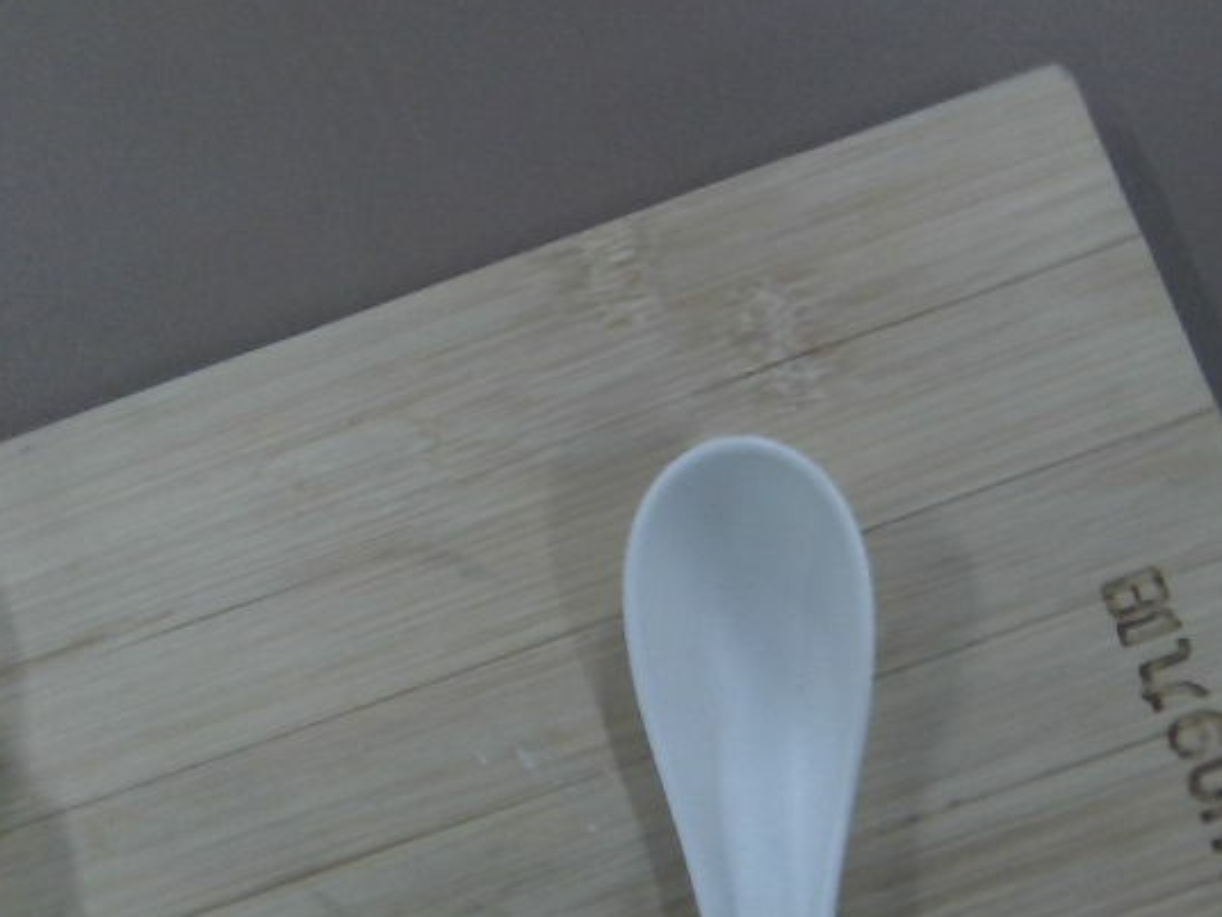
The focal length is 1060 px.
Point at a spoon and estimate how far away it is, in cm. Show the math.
Location: (746, 575)
Endpoints: (646, 725), (865, 725)
Size in the image = 865 − 646 = 219 px
Real size ≈ 3.2 cm
Depth = focal length × real size ÷ size in the image = 1060 × 3.2 ÷ 219 = 15.5 cm
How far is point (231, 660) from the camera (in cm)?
17.3
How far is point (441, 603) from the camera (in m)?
0.173
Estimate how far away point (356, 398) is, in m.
0.179
